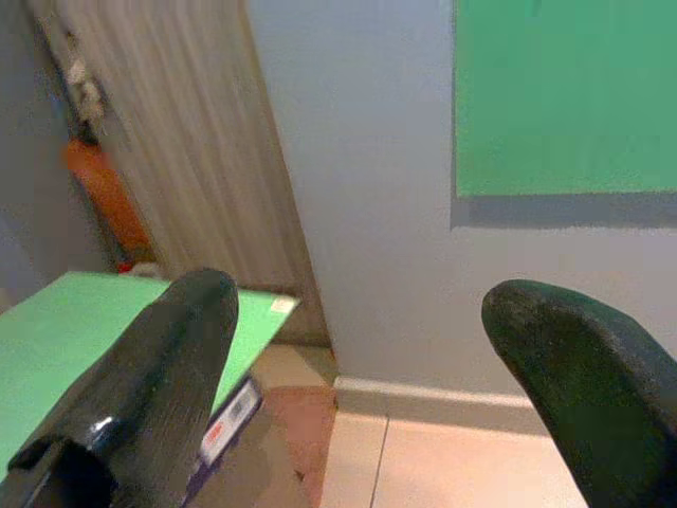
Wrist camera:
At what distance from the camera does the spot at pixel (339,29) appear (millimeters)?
588 mm
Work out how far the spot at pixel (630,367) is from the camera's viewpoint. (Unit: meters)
0.064 m
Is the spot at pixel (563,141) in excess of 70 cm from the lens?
nope
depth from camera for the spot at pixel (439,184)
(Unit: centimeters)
67.1 cm
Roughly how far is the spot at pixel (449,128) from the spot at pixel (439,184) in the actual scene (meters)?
0.092 m
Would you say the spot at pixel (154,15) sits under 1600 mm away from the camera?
yep
